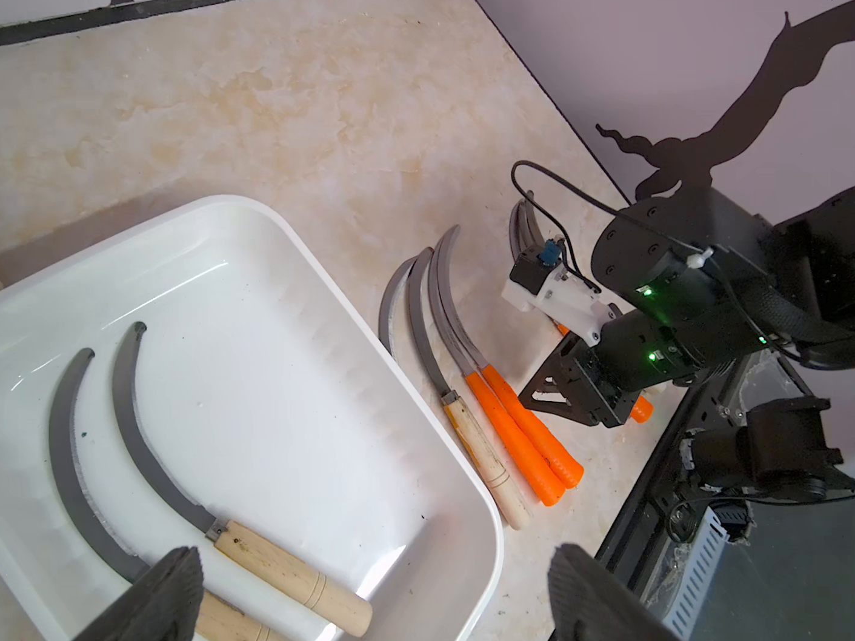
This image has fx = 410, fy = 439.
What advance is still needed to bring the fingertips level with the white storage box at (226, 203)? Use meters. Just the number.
0.261
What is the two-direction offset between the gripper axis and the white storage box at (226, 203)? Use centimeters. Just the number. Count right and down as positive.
(-11.1, -3.4)
